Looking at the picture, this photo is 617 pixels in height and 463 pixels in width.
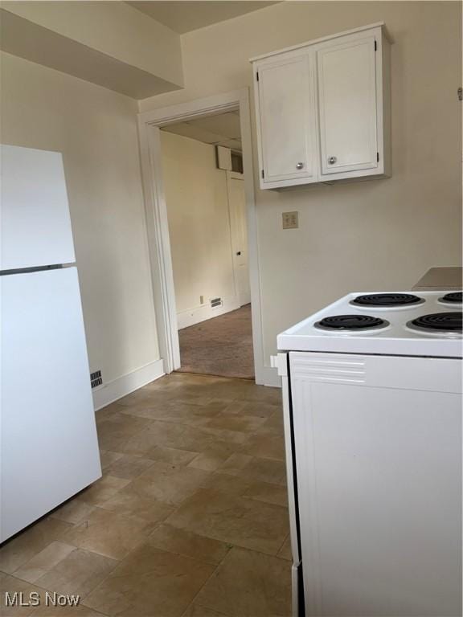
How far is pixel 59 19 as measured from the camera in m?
2.45

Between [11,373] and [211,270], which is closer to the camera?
[11,373]

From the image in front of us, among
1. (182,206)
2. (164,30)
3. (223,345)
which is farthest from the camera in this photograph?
(182,206)

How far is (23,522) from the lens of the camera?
1869 millimetres

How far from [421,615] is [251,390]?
96.1 inches

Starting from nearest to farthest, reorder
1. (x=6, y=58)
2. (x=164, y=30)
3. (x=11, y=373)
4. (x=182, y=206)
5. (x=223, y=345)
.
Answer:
(x=11, y=373)
(x=6, y=58)
(x=164, y=30)
(x=223, y=345)
(x=182, y=206)

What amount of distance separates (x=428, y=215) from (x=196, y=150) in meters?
4.09

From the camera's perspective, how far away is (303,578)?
3.75 ft

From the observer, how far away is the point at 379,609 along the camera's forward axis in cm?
105

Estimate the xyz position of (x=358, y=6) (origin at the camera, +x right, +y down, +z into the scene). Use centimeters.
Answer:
(78, -184, 278)

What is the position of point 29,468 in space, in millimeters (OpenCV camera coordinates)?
(-829, 658, 1877)

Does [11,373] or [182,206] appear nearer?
[11,373]

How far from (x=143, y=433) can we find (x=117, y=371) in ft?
2.59

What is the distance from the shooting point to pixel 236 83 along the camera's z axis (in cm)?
325

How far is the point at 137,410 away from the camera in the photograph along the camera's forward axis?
3199mm

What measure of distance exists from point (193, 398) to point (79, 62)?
2341 millimetres

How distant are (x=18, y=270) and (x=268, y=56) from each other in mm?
1966

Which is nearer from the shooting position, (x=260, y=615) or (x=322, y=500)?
(x=322, y=500)

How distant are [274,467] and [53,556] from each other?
41.6 inches

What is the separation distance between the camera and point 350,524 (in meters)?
1.05

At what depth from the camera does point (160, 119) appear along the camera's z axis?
3572 millimetres

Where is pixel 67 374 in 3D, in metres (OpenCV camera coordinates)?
(-0.73, 0.30, 2.04)

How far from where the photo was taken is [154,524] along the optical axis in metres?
1.92
